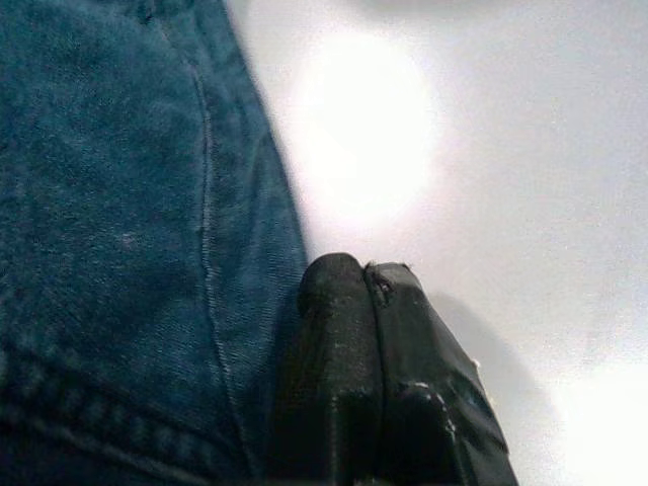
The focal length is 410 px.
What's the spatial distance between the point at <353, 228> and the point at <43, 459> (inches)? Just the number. 3
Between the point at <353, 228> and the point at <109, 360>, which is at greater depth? point at <353, 228>
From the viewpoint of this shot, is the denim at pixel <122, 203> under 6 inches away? Yes
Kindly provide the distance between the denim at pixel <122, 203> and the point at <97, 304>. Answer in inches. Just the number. 1
